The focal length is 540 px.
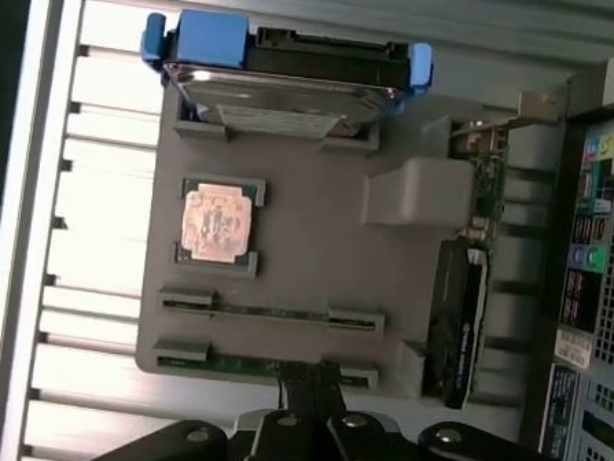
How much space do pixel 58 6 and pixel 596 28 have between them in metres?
0.376

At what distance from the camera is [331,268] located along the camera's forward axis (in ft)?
1.202

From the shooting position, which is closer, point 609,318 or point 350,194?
point 609,318

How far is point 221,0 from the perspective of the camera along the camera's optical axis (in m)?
0.365

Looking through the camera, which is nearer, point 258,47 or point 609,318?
point 258,47

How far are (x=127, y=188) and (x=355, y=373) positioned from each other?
0.642 feet

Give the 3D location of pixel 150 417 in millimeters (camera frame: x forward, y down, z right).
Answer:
(370, 129, -108)

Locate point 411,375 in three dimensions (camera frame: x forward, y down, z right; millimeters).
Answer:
(346, 91, 65)

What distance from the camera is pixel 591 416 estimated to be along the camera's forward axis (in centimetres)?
34.8

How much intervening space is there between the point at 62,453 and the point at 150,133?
9.07 inches

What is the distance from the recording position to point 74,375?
366mm

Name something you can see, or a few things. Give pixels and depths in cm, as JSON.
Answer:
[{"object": "square silver CPU chip", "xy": [216, 221], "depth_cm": 34.6}, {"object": "upright expansion card", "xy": [460, 316], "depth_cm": 30.1}]

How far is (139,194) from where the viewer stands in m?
0.364

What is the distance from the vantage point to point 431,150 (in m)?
0.354

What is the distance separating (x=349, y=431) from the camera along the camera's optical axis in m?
0.106

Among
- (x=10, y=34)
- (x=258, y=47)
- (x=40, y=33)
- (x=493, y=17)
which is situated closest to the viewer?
(x=258, y=47)

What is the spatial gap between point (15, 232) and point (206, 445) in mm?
320

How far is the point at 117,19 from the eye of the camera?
0.359 meters
